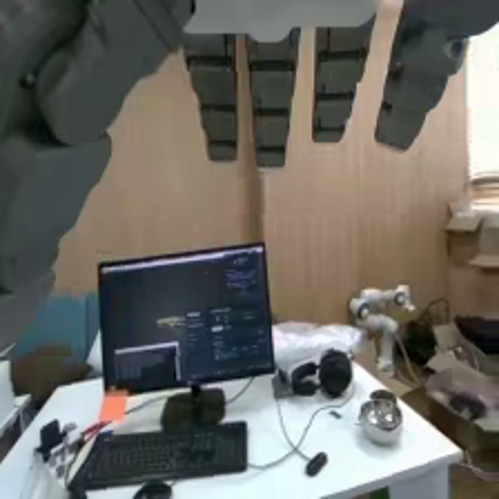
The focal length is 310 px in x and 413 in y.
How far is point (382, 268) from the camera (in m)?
2.96
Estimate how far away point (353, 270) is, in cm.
287.9
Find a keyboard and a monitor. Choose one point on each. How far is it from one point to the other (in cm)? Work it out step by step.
Keyboard: pixel (221, 448), depth ≈ 81.3 cm
Monitor: pixel (188, 319), depth ≈ 97.9 cm
Difference across the image ≈ 26.3 cm
Depth difference = 97.9 − 81.3 = 16.6 cm
Straight-line distance = √(difference across the image² + depth difference²) = √(26.3² + 16.6²) = 31.1 cm
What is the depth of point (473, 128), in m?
3.20
